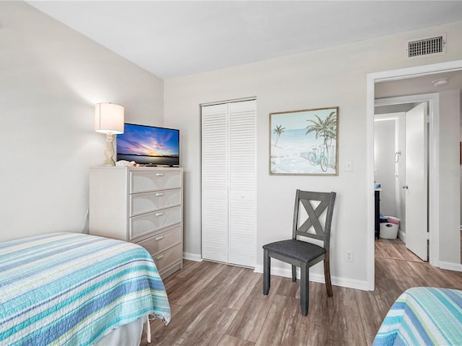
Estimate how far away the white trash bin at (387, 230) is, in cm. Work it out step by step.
Opposite edges: (379, 230), (398, 230)
Physical size ≈ 32.7 cm
Size in the image = 398 - 379 = 19 px
Focal length ≈ 230 px
Depth = focal length · physical size / size in the image = 230 · 32.7 / 19 = 395.8 cm
